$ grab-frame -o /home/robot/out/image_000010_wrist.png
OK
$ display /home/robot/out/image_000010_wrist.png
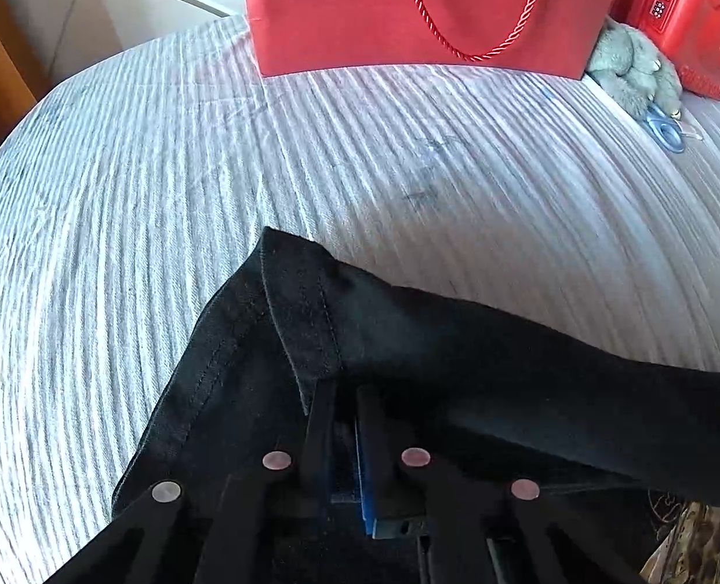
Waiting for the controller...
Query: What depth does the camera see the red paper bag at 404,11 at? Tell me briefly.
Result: I'd say 18.7cm.
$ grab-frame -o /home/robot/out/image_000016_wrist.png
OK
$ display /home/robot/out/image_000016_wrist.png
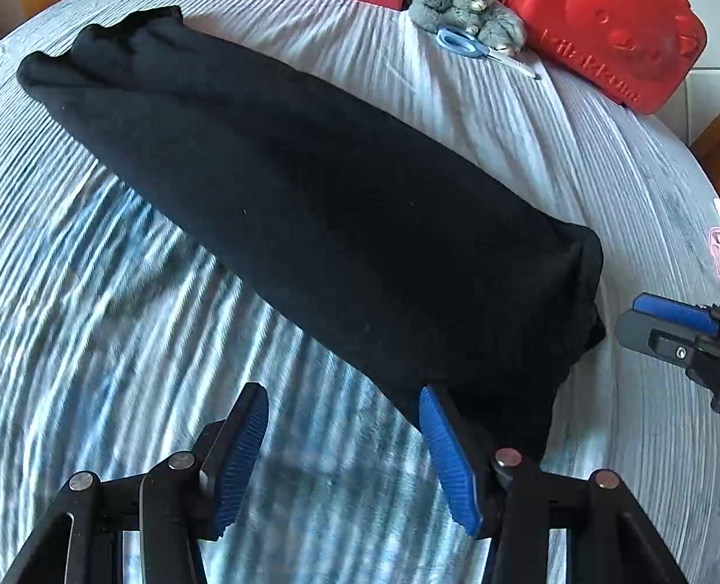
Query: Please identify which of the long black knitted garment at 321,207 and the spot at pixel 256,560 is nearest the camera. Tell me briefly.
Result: The spot at pixel 256,560 is closer to the camera.
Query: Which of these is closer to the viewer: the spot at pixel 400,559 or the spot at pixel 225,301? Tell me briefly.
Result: The nearer one is the spot at pixel 400,559.
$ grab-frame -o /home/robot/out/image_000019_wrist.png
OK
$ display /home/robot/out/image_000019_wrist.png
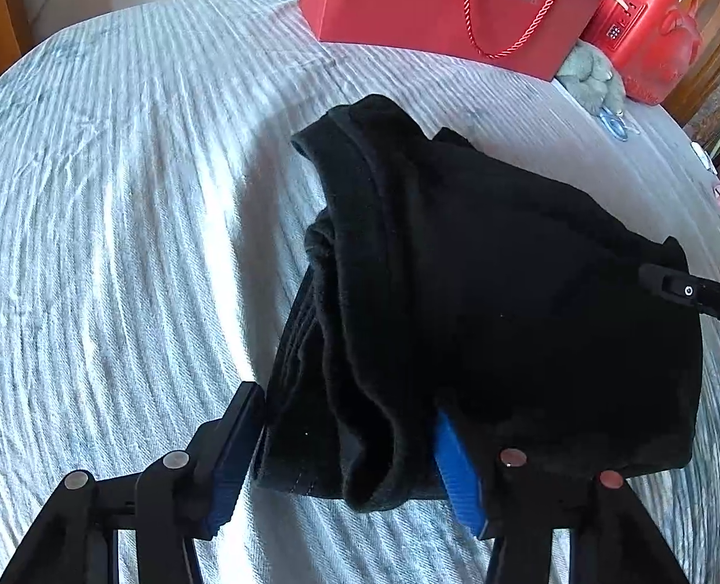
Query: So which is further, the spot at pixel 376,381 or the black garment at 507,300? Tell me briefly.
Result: The black garment at 507,300 lies farther out.
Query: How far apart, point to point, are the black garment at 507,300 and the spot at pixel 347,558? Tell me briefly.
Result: The distance is about 11.7cm.
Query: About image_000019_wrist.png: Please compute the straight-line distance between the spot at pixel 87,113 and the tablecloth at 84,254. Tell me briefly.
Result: Looks like 12.5cm.
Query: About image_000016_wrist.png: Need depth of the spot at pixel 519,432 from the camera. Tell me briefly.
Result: About 13.3cm.
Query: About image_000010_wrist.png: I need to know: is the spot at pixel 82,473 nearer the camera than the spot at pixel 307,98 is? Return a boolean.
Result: true
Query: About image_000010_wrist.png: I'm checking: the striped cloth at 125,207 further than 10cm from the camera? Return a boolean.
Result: true
